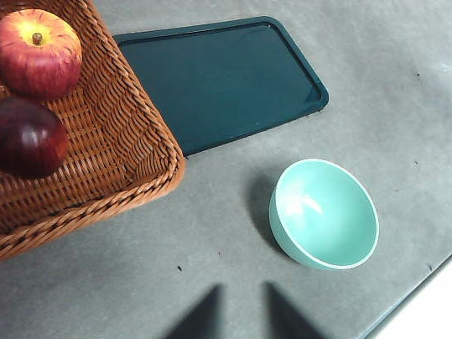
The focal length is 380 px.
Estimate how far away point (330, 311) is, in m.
0.40
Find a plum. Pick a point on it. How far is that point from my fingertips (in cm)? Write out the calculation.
Where the fingertips would meet: pixel (247, 293), depth ≈ 12.3 cm
Plum: pixel (22, 137), depth ≈ 28.0 cm
Forward = object depth - fingertip depth = 28.0 - 12.3 = 15.7 cm
Right of the fingertips ≈ -16.4 cm
Down from the fingertips ≈ -7.7 cm
Total distance = √(forward² + right² + down²) = √(15.7² + (-16.4)² + (-7.7)²) = 24.0 cm
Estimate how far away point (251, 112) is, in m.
0.47
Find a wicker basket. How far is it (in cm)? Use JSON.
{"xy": [129, 135], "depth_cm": 35.6}
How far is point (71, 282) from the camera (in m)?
0.32
